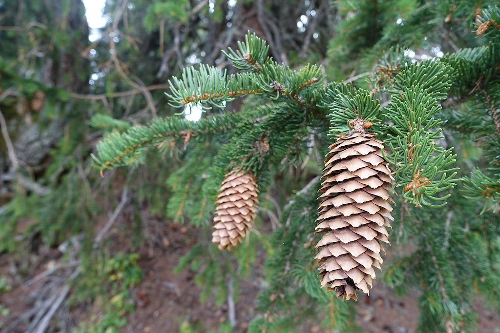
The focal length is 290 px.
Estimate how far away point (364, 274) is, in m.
0.231
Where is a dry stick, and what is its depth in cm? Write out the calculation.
Pixel: (118, 93)
Edges: (69, 96), (168, 86)
Span in the image = √((168 - 69)² + (96 - 86)²) = 100 px
Physical span ≈ 22.7 cm
Depth = focal length · physical span / span in the image = 290 · 22.7 / 100 = 65.8 cm
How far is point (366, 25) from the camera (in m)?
0.436
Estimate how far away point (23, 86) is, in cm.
54.5
